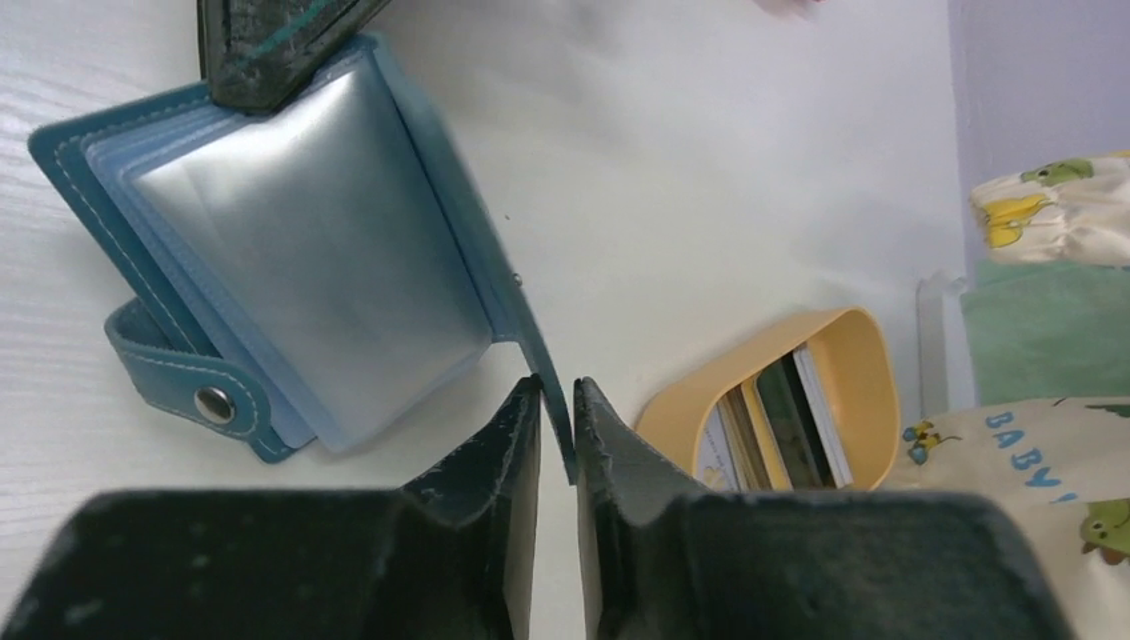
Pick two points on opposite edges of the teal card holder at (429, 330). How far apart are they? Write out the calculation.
Real size ≈ 9.2 cm
Edge pixels: (131, 377), (492, 226)
Apparent size = √((492 − 131)² + (377 − 226)²) = 391 px
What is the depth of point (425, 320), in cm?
16.3
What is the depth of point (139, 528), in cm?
3.3
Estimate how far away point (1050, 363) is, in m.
0.343
